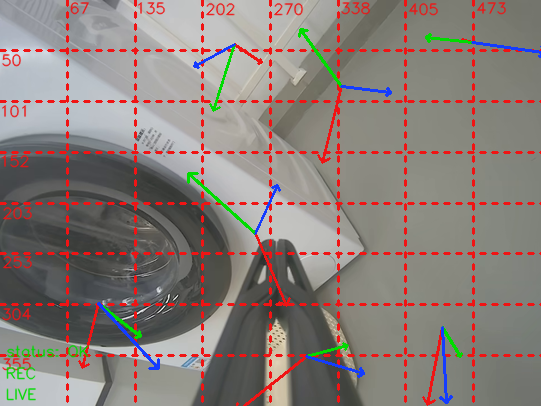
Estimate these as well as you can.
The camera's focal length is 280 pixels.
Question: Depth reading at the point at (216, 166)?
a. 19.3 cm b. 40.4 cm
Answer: b

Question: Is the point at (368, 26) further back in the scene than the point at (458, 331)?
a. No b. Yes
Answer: b

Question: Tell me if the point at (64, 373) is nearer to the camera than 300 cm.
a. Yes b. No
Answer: a

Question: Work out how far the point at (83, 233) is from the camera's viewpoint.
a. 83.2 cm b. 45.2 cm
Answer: b

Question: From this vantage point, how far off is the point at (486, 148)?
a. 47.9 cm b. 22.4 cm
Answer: a

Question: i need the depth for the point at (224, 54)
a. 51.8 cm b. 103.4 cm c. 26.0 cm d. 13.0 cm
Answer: b

